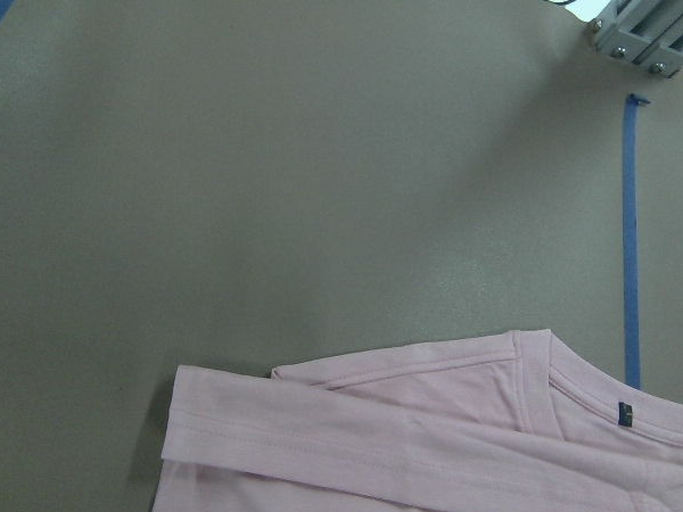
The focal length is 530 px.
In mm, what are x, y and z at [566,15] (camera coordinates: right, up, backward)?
(170, 182, -401)

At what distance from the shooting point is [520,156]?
342mm

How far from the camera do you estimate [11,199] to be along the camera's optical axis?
256 millimetres

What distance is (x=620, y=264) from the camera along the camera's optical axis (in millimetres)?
330

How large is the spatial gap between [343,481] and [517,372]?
0.11 metres

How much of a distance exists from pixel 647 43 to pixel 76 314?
40.3 cm

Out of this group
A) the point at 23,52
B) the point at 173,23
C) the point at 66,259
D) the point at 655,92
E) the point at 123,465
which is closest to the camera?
the point at 123,465

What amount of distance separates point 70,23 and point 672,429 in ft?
1.34

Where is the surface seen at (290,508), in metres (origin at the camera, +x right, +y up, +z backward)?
(-0.023, -0.113, -0.236)

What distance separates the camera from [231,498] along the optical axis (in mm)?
232

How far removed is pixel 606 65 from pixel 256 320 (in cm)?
32.1

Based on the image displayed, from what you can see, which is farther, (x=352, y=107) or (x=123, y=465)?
(x=352, y=107)

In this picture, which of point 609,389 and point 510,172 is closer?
point 609,389

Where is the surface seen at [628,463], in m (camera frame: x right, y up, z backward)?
(0.153, -0.111, -0.282)

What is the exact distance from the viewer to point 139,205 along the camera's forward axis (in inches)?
10.65

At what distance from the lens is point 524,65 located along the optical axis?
37.3 centimetres

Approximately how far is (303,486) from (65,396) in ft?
0.37

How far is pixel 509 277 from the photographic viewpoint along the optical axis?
0.31 m

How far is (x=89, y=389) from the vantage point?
23.4 centimetres

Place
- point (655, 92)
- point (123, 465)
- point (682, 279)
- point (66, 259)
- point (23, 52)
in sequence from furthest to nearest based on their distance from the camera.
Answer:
point (655, 92), point (682, 279), point (23, 52), point (66, 259), point (123, 465)

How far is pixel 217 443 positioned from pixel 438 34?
0.967 feet

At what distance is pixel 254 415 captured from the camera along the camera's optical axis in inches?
9.63
